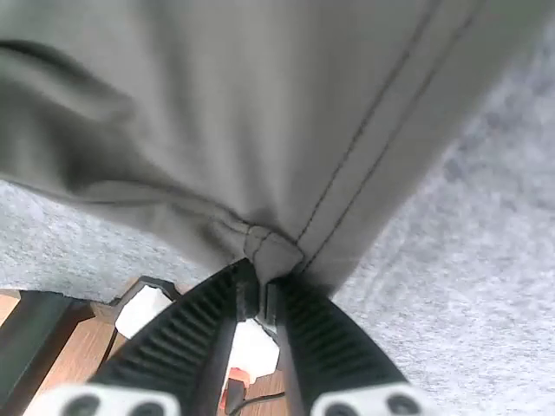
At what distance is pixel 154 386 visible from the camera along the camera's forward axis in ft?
0.261

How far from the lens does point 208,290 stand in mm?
113

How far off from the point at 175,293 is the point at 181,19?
16.8 cm

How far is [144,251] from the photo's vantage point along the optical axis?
20.9 cm

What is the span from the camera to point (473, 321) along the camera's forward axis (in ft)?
0.602

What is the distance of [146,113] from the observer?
0.132 m

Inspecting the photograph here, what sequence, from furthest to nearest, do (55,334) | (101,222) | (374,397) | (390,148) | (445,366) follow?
(55,334) → (445,366) → (101,222) → (390,148) → (374,397)

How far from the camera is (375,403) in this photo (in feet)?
0.242

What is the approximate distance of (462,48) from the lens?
0.093 meters

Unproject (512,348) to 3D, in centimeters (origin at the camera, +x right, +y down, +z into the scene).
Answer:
(11.3, 7.0, 19.5)

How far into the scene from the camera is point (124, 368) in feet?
0.272

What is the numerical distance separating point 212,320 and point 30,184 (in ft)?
0.348

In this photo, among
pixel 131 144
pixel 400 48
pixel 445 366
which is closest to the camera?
pixel 400 48

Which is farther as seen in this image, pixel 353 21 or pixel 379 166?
pixel 379 166

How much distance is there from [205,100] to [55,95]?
0.055 metres

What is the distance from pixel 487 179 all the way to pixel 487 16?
0.173 feet

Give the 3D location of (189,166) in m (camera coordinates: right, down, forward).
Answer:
(-0.036, -0.015, 0.144)

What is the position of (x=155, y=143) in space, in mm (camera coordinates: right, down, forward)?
(-47, -23, 140)

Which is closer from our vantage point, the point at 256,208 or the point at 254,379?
the point at 256,208

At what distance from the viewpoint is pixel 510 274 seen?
0.154m

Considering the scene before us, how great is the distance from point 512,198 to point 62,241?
22.4 cm

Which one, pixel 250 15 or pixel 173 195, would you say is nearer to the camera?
pixel 250 15

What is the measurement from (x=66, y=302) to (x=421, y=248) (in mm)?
250
